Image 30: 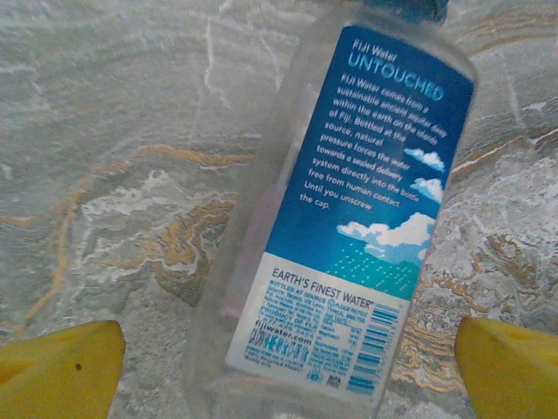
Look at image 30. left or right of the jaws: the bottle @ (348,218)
right
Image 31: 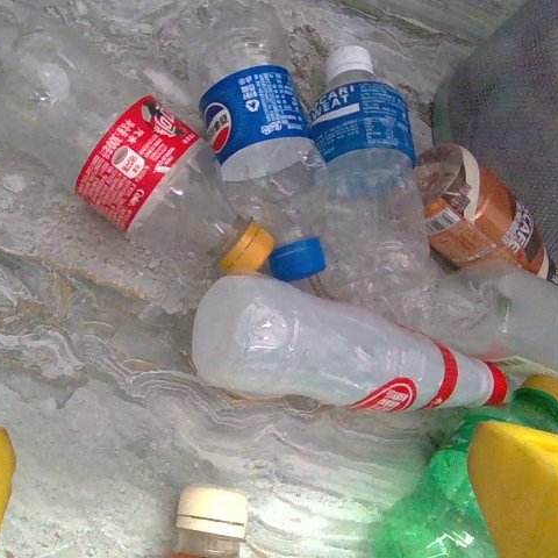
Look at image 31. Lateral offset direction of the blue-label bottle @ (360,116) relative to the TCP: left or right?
Going by the photo, right.
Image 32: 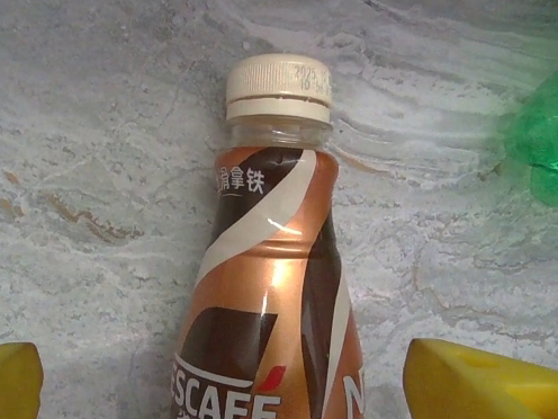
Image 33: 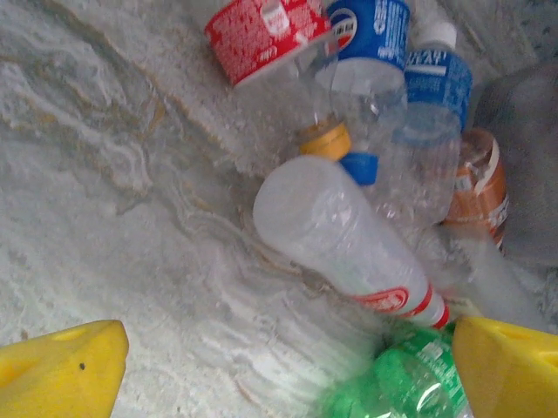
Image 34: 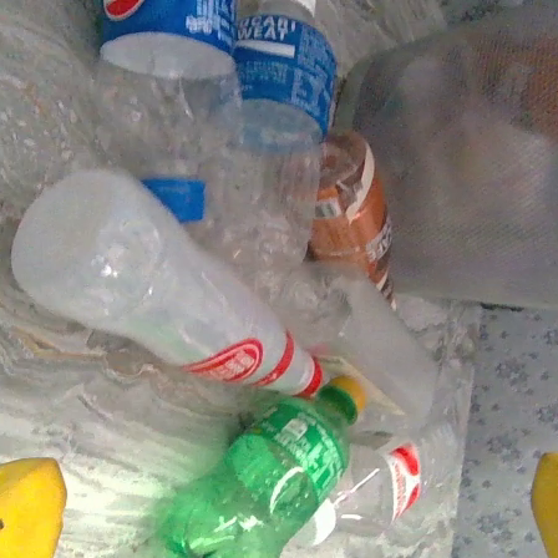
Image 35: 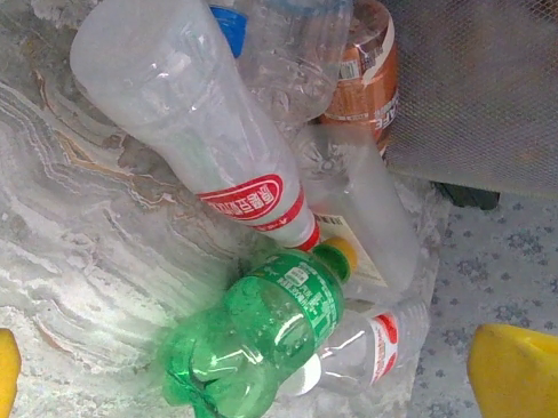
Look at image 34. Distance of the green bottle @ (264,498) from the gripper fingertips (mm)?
The fingertips are 170 mm from the green bottle @ (264,498).
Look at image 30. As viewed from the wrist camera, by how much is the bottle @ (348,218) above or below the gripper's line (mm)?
34 mm up in the tool frame.
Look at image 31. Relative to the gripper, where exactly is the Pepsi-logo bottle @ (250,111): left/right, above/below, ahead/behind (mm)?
Move 6 mm to the right, 49 mm up and 184 mm forward.
